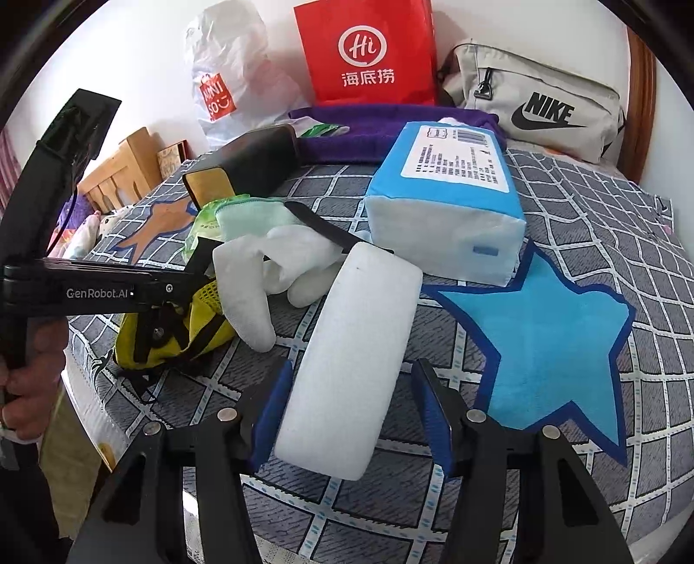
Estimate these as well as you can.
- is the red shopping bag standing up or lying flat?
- standing upright
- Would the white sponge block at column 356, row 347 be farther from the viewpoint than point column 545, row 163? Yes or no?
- No
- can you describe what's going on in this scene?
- a gripper's jaws are around a white block above a bed or table covered with a grey checked cloth. around it are a blue and white pack, some white gloves, a yellow and black fabric item and star-shaped patches. at the back there's a red shopping bag, a white plastic bag and a pale nike bag, and a hand is holding another black device on the left.
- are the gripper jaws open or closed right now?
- open, with a wide gap
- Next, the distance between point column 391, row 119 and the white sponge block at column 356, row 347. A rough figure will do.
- 0.44 metres
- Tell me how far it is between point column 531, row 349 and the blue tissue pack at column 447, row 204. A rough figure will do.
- 0.09 metres
